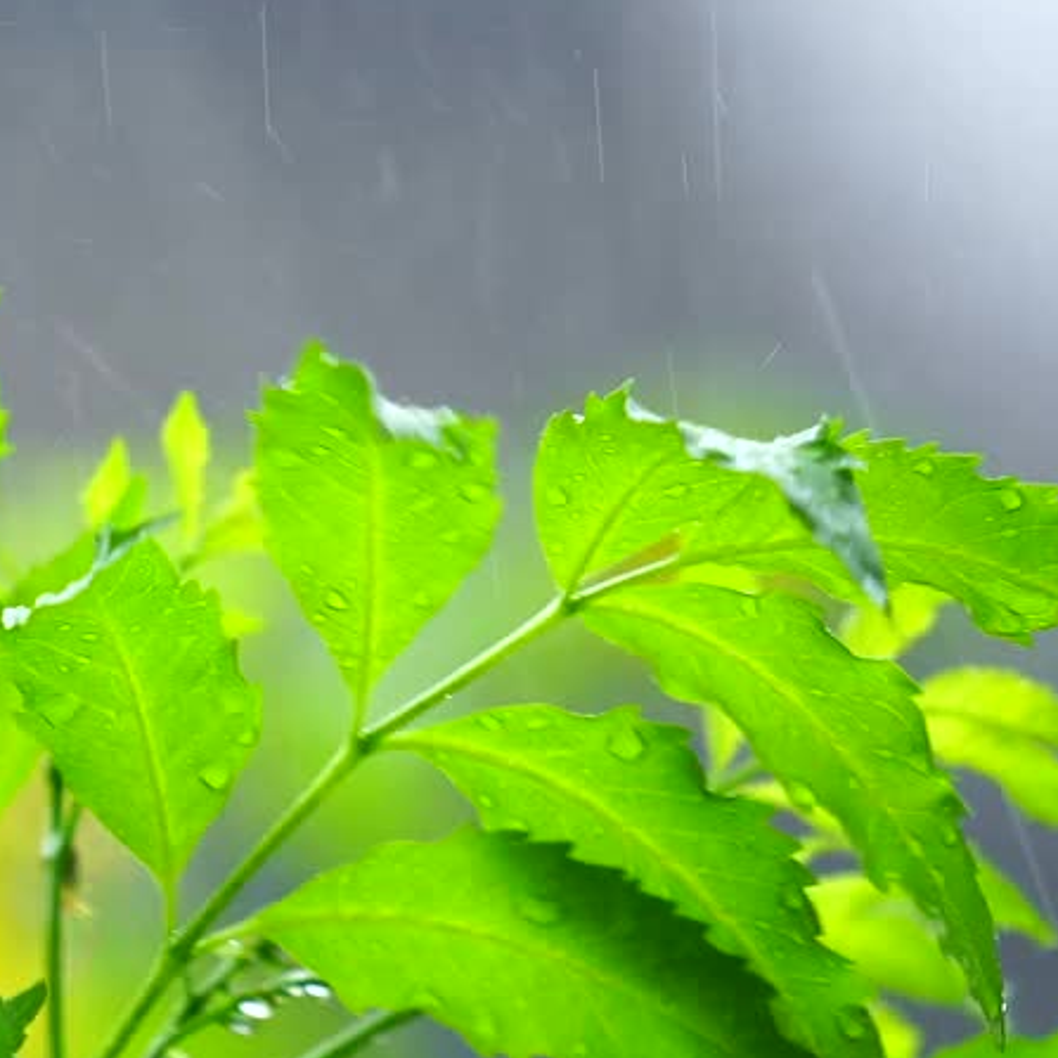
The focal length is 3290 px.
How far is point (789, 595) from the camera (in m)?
0.352
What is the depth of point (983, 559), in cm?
34.6
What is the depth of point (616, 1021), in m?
0.342
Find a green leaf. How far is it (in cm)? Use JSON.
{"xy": [547, 966], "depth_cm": 34.7}
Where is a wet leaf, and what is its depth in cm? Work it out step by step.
Location: (822, 739)
Opposite edges: (671, 585), (1002, 1021)
Size in the image = √((1002 − 671)² + (1021 − 585)²) = 547 px
True size ≈ 5.9 cm
Depth = focal length × true size / size in the image = 3290 × 5.9 / 547 = 35.5 cm
